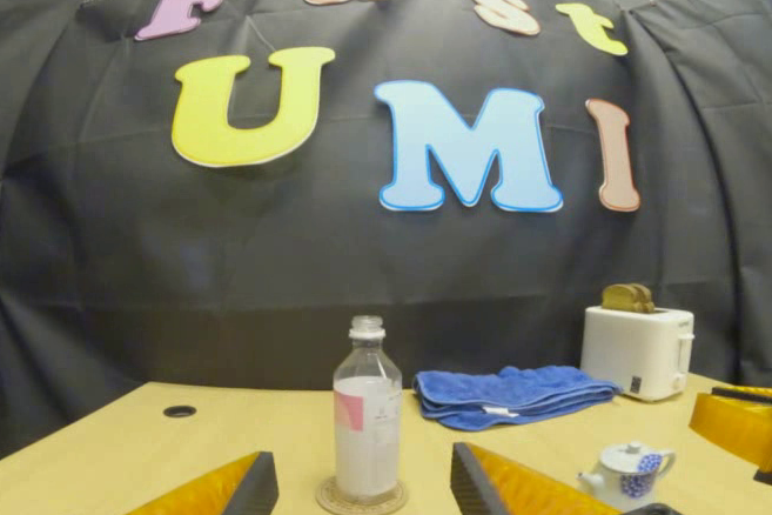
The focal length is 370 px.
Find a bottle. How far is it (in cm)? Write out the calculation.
Location: (367, 379)
Edges: (335, 408), (400, 408)
Size in pixels = 400 - 335 = 65 px
Actual size ≈ 5.7 cm
Depth = focal length × actual size / size in pixels = 370 × 5.7 / 65 = 32.4 cm
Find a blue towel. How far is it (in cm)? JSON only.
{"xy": [518, 396], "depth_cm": 54.3}
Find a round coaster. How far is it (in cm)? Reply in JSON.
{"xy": [335, 502], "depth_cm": 31.8}
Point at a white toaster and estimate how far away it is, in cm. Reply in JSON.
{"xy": [638, 343], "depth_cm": 51.4}
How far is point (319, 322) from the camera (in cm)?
67.3
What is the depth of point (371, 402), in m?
0.309
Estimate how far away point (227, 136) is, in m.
0.642
